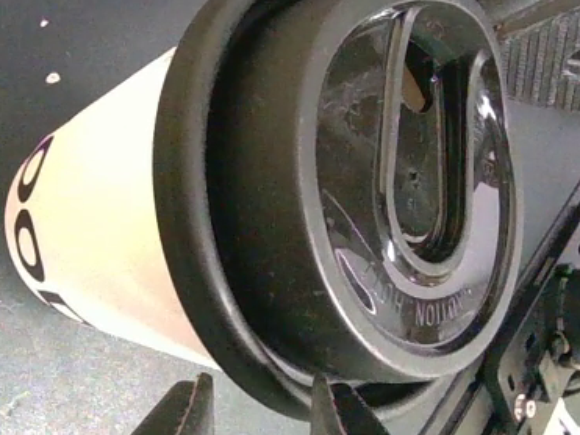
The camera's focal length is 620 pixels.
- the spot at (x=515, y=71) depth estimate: 13.1 centimeters
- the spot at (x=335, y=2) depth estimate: 9.1 centimeters
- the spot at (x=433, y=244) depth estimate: 11.2 centimeters
